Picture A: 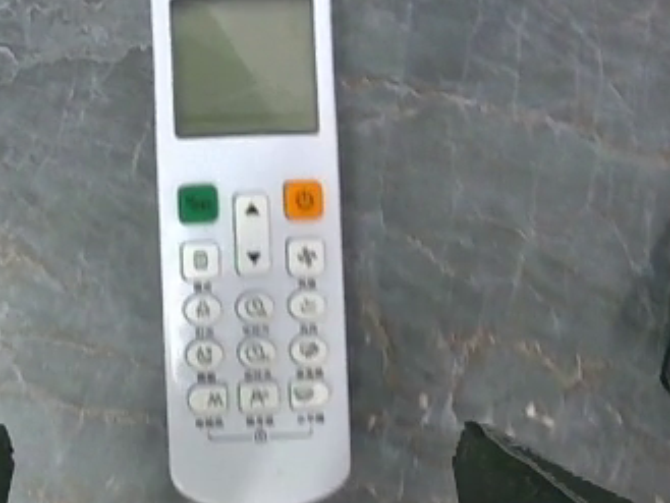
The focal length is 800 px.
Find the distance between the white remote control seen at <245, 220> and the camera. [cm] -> around 20.0 centimetres
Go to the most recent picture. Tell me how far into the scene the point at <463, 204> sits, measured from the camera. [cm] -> around 23.4 centimetres
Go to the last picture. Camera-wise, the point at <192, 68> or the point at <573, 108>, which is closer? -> the point at <192, 68>
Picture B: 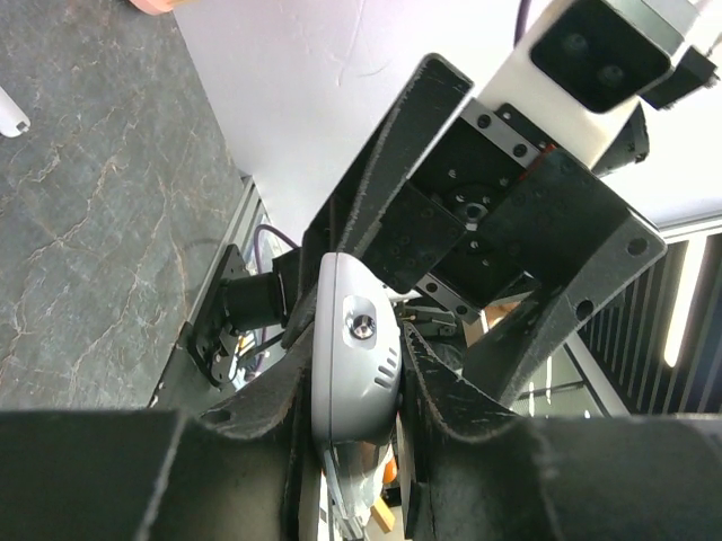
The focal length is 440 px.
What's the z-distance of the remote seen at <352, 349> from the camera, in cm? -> around 9.0 centimetres
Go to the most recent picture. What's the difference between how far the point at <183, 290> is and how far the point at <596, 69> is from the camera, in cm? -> around 27.5 centimetres
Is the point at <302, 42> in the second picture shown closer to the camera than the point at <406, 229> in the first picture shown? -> no
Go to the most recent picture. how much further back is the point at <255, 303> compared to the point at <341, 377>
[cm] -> around 40.3 centimetres
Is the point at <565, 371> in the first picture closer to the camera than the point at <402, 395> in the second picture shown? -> no
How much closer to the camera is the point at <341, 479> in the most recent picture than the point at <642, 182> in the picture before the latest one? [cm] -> 14.4 centimetres
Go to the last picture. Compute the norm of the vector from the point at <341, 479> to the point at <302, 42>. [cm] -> around 65.5 centimetres
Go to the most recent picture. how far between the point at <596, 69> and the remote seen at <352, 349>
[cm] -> around 15.1 centimetres
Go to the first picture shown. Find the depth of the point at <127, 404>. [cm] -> around 21.1 centimetres
